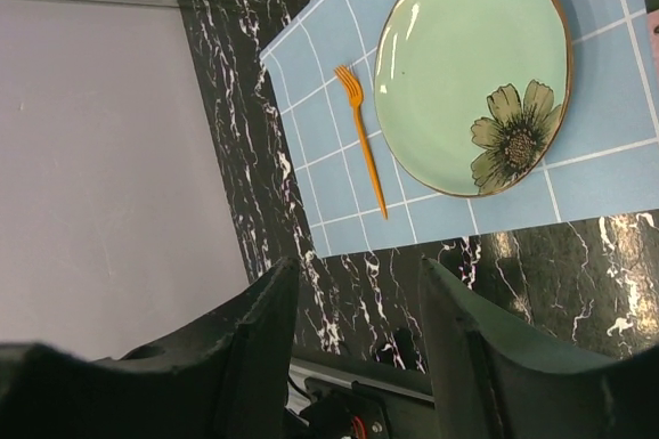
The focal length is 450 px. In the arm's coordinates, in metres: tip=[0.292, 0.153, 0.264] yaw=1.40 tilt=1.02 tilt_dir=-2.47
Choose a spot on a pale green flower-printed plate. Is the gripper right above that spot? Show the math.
Pale green flower-printed plate: pixel (473, 87)
Where the gripper would land: (641, 173)
Gap right in the image ≈ -0.135 m
Gap up in the image ≈ 0.058 m
Image right, in the arm's axes = (cos(yaw), sin(yaw)) = (cos(1.40), sin(1.40)) = (0.170, 0.985)
Image up, in the arm's axes = (-sin(yaw), cos(yaw)) = (-0.985, 0.170)
Move = gap right × image right + gap up × image up = -0.135 × (0.170, 0.985) + 0.058 × (-0.985, 0.170) = (-0.080, -0.123) m
New position = tip + move = (0.292, 0.153) + (-0.080, -0.123) = (0.212, 0.030) m
Length of the move = √((-0.080)² + (-0.123)²) = 0.147 m
Lined up (within 0.02 m)? 0.147 ≥ 0.02, so no
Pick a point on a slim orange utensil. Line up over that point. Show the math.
Slim orange utensil: pixel (354, 89)
Where the gripper would land: (641, 173)
Gap right in the image ≈ -0.298 m
Gap up in the image ≈ 0.055 m
Image right, in the arm's axes = (cos(yaw), sin(yaw)) = (cos(1.40), sin(1.40)) = (0.170, 0.985)
Image up, in the arm's axes = (-sin(yaw), cos(yaw)) = (-0.985, 0.170)
Move = gap right × image right + gap up × image up = -0.298 × (0.170, 0.985) + 0.055 × (-0.985, 0.170) = (-0.105, -0.284) m
New position = tip + move = (0.292, 0.153) + (-0.105, -0.284) = (0.187, -0.131) m
Length of the move = √((-0.105)² + (-0.284)²) = 0.303 m
Lined up before the move (within 0.02 m)? 0.303 ≥ 0.02, so no
